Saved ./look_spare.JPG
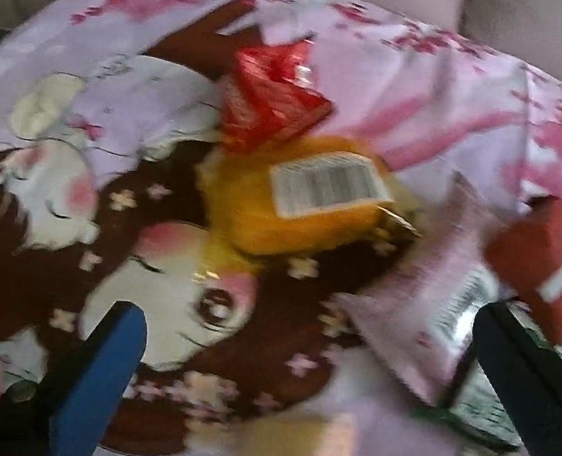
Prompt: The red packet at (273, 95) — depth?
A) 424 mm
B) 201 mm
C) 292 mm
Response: B)

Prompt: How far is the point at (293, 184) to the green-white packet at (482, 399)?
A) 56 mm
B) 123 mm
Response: B)

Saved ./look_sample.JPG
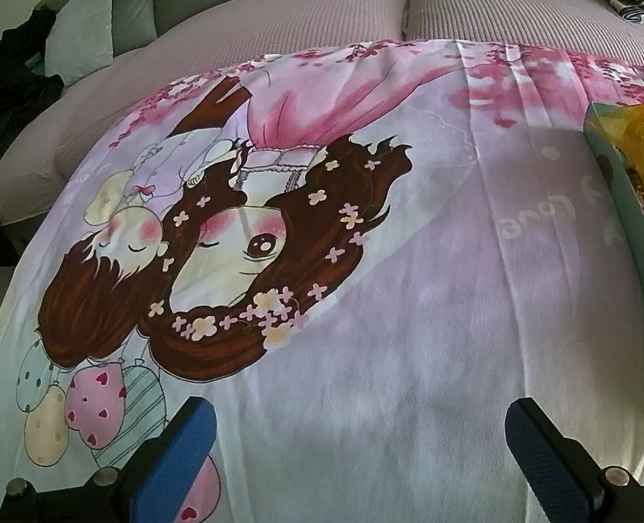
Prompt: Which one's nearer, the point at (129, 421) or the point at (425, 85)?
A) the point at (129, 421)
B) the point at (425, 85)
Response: A)

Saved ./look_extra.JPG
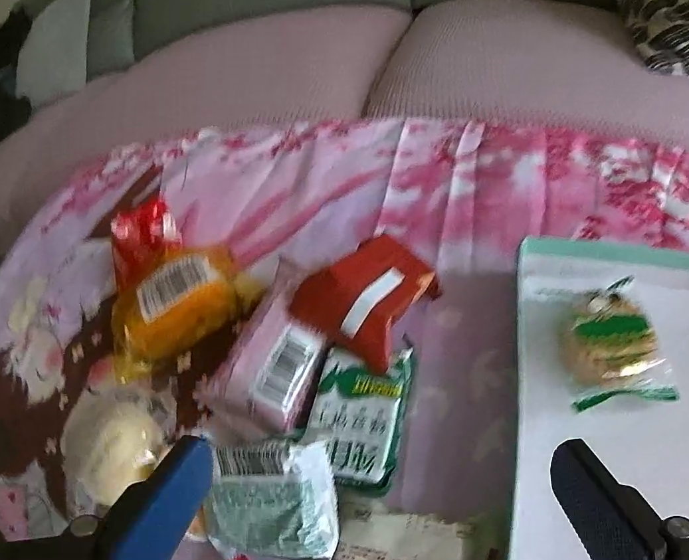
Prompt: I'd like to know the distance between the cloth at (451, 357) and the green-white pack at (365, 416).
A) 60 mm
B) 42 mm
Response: A)

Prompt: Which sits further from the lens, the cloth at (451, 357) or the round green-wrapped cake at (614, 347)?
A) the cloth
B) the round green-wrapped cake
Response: A)

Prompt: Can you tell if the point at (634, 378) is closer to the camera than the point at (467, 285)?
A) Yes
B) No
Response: A)

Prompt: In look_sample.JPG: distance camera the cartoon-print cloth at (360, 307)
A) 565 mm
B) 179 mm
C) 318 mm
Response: B)

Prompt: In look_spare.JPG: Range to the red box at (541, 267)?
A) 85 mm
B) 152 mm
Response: B)

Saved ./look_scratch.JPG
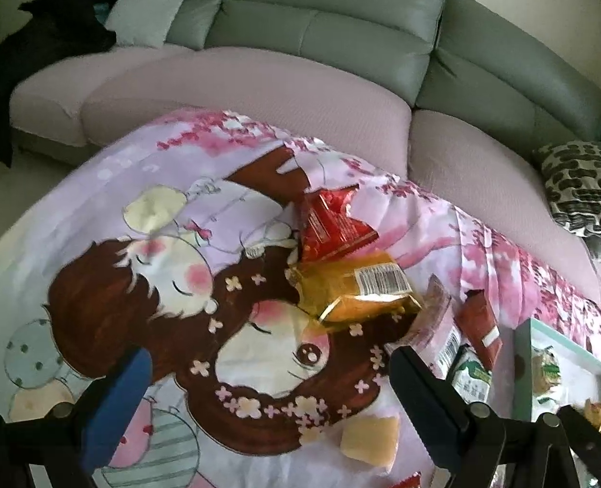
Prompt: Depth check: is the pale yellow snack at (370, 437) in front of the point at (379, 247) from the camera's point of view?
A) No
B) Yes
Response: B)

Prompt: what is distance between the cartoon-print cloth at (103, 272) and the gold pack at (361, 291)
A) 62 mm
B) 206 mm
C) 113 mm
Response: B)

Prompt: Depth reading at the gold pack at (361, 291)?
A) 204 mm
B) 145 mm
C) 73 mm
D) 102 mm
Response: A)

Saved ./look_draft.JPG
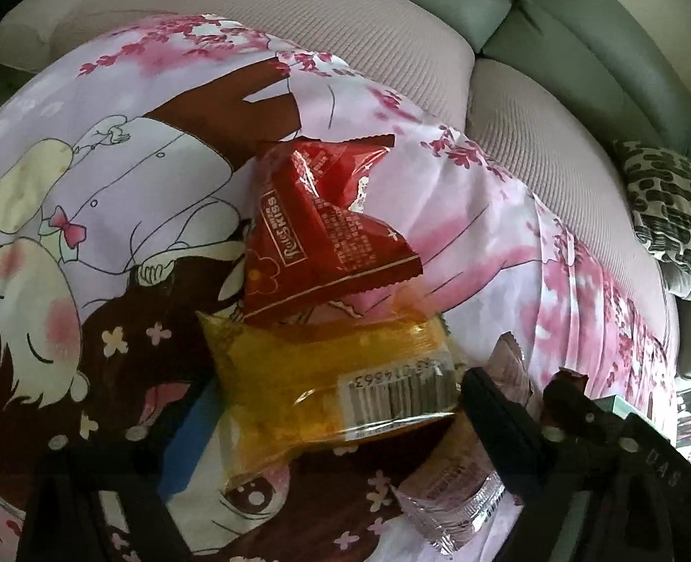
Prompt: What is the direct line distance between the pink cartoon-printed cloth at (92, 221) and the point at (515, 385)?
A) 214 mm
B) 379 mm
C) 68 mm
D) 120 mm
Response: A)

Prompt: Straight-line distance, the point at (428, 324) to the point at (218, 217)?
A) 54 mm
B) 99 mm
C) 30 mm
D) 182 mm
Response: B)

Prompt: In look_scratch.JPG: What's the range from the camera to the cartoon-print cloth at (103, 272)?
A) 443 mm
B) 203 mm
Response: B)

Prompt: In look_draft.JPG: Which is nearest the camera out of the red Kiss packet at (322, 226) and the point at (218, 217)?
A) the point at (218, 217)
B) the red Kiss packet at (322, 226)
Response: B)

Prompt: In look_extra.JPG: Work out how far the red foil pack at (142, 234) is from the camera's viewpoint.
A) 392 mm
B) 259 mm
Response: B)

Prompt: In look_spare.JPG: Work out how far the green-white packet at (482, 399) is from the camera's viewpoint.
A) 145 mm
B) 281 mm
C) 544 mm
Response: A)

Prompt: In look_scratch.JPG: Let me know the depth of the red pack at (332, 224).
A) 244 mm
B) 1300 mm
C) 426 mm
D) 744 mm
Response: A)

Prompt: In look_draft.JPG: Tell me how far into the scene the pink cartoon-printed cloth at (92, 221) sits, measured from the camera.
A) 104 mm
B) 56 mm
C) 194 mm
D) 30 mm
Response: A)

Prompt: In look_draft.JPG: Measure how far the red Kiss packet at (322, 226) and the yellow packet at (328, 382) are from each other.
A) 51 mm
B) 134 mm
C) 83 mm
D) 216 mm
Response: A)

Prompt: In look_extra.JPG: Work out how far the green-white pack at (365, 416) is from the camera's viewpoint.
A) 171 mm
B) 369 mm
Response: A)

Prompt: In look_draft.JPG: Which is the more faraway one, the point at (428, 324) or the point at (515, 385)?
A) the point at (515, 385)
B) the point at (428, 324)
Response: A)

